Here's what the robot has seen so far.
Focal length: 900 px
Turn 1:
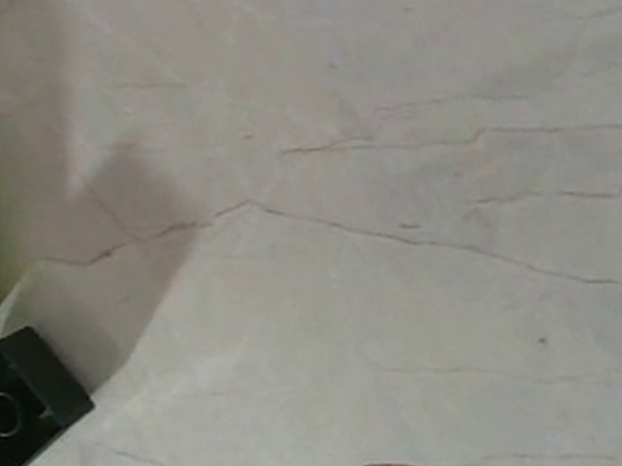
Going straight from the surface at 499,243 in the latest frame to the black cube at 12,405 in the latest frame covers 13.7 cm.
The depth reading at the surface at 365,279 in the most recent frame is 24.2 cm.
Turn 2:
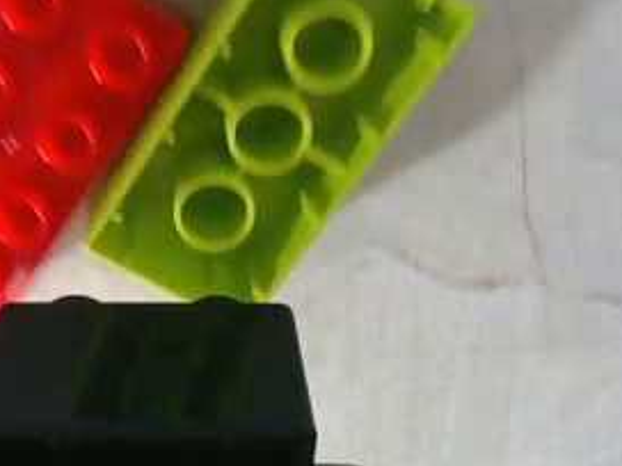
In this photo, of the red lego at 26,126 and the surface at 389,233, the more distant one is the surface at 389,233.
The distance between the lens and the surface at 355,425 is 19.1 cm.
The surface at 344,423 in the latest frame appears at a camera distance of 19.0 cm.
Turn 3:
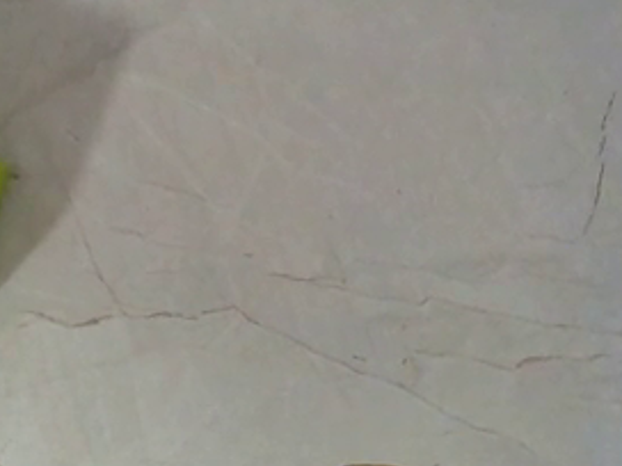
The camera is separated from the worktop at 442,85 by 29.7 cm.
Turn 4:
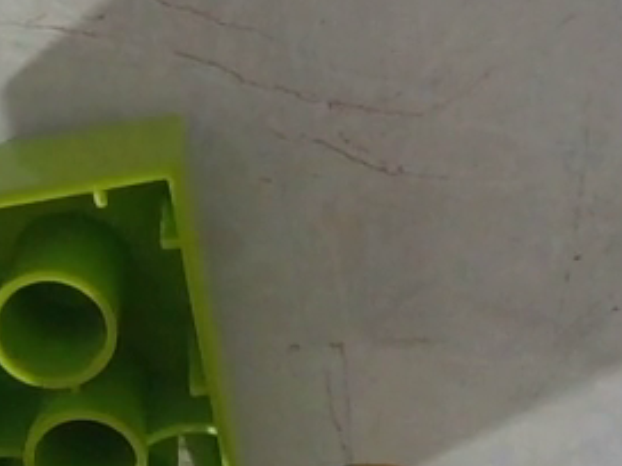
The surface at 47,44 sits 9.7 cm from the camera.
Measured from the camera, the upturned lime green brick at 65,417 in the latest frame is 9.0 cm away.
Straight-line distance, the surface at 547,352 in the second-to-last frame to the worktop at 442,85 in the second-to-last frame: 9.0 cm.
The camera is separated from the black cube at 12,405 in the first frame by 24.5 cm.
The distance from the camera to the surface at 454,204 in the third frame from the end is 17.3 cm.
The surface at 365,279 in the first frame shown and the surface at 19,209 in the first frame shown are 10.3 cm apart.
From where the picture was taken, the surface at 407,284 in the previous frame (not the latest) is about 29.8 cm away.
